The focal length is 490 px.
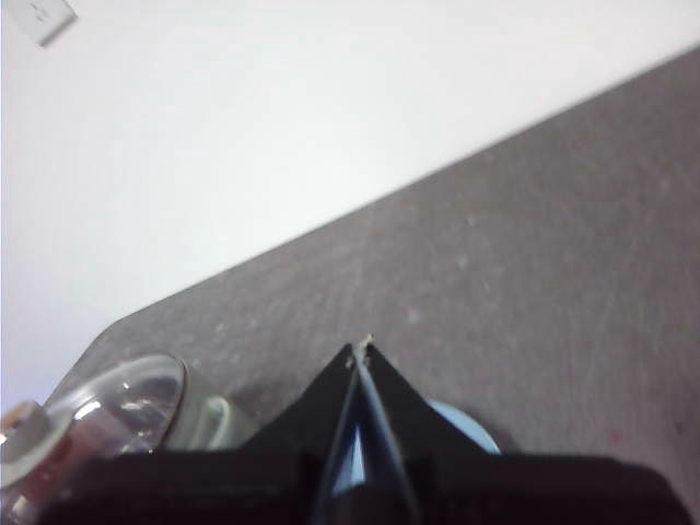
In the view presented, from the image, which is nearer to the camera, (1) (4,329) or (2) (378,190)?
(2) (378,190)

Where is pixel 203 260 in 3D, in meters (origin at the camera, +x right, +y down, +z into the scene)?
(-0.299, 0.000, 0.954)

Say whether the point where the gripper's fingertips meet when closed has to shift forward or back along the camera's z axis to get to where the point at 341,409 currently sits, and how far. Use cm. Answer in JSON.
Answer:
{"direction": "back", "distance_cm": 4.0}

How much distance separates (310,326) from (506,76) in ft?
1.48

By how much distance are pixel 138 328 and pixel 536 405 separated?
816 mm

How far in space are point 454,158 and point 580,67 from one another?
21.1 centimetres

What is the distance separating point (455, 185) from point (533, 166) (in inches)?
4.57

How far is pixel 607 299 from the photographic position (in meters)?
0.41

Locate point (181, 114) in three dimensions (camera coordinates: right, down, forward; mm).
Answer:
(-285, -235, 794)

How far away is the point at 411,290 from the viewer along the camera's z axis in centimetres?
57.2

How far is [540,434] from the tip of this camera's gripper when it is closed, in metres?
0.27

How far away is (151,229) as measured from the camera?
92.6 cm

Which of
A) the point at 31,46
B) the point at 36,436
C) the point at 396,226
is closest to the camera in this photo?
the point at 36,436

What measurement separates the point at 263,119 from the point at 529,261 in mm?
487

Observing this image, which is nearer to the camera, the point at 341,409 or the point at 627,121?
the point at 341,409

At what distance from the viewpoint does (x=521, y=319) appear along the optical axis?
446mm

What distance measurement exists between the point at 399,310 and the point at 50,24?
684mm

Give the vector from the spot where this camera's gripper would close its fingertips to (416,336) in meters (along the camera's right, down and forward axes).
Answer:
(0.059, 0.052, 0.371)

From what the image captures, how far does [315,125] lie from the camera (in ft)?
2.56

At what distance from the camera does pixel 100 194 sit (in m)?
0.89

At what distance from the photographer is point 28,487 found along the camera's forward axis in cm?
35.0

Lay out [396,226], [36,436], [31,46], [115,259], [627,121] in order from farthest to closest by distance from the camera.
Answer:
[115,259]
[31,46]
[396,226]
[627,121]
[36,436]

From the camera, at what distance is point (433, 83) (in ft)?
2.38

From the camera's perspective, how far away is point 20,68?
30.78 inches

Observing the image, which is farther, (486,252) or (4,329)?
(4,329)

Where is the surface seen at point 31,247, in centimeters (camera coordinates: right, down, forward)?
(-64.5, -2.6, 97.6)

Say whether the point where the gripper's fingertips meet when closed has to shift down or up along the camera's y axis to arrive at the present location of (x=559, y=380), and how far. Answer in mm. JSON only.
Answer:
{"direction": "down", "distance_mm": 65}
